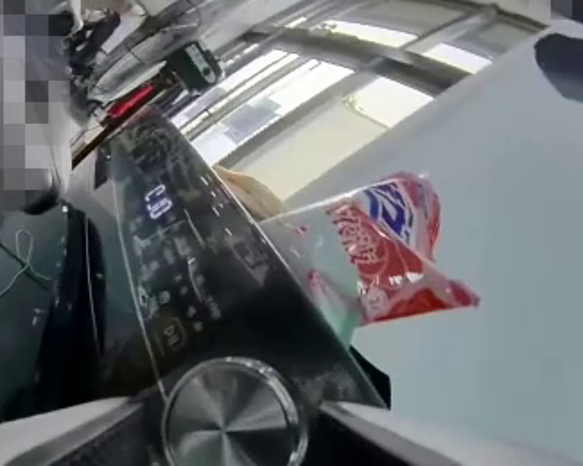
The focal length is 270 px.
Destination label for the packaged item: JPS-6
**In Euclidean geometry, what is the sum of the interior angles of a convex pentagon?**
The interior angles of a convex pentagon sum to 540 degrees.

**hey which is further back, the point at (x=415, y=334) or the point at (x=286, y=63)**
the point at (x=286, y=63)

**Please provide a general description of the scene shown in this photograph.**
The photograph presents a tilted view of a dark, glossy control panel with an illuminated display and a round metallic dial. A red and clear plastic bag rests beside the panel, in front of a pale surface. Large windows and assorted equipment are visible in the background.

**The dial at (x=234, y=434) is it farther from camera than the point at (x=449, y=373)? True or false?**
false

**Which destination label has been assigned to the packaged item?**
The packaged item has been assigned the destination label JPS-6.

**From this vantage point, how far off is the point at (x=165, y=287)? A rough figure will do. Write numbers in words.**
seven inches

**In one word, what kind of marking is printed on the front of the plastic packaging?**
Lettering

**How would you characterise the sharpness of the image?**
Somewhat soft and blurry.

